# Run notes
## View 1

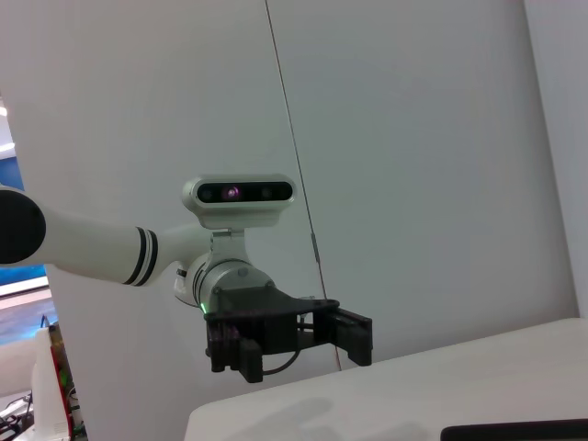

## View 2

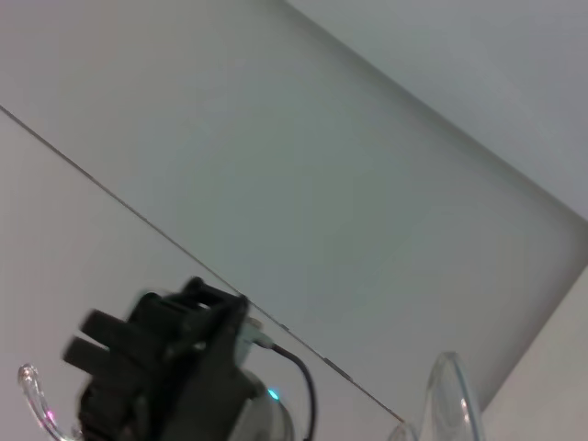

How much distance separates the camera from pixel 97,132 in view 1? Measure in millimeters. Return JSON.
{"estimate_mm": 791}
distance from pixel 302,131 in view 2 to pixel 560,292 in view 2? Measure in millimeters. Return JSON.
{"estimate_mm": 412}
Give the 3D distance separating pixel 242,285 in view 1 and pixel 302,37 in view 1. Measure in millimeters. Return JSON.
{"estimate_mm": 426}
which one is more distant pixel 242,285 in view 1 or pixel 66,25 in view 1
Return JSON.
{"estimate": "pixel 66,25 in view 1"}
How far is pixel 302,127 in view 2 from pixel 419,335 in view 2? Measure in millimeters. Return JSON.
{"estimate_mm": 325}
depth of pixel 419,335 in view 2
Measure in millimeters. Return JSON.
{"estimate_mm": 755}
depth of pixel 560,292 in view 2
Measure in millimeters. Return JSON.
{"estimate_mm": 760}
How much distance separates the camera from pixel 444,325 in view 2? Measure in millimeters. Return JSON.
{"estimate_mm": 756}
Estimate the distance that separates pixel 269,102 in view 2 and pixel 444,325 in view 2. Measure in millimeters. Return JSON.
{"estimate_mm": 388}
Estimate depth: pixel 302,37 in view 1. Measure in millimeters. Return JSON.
{"estimate_mm": 792}
